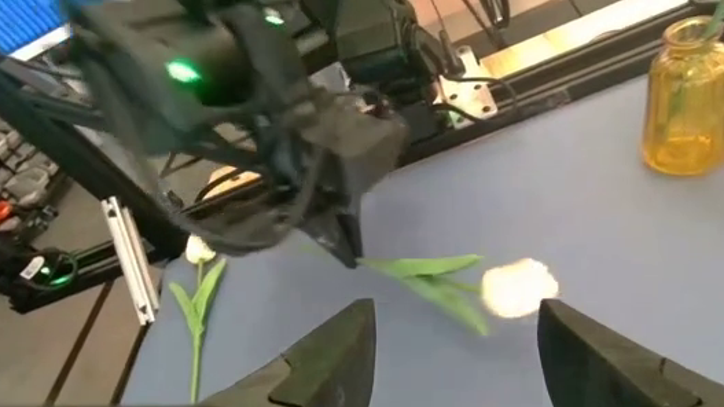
Does the end effector need a leftward or rightward shift to align with the yellow vase?

right

From the camera, how far is the yellow vase? (in meters)

0.326

Looking at the wrist camera feed, what's the up/down separation between the yellow vase and the gripper's pointing line? (in meters)

0.037 up

